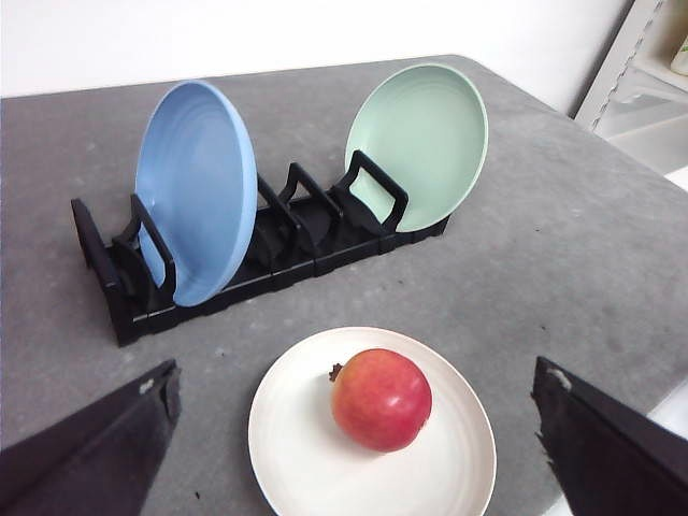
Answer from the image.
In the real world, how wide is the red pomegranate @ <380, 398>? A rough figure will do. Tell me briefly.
Maybe 80 millimeters.
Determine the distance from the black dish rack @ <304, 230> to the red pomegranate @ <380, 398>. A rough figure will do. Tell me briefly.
About 247 millimeters apart.
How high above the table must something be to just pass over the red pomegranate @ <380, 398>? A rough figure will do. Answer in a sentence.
It reaches 71 millimeters.
